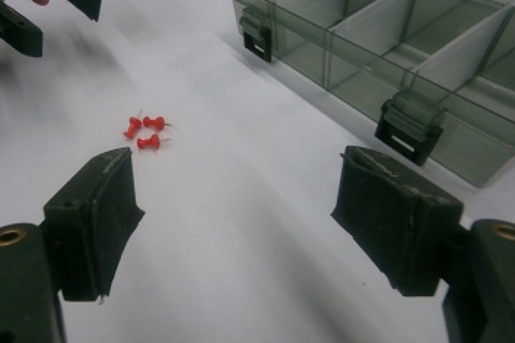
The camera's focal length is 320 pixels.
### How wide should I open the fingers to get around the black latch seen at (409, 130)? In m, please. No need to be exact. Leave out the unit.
0.03

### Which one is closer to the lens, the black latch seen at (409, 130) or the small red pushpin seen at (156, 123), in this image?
black latch

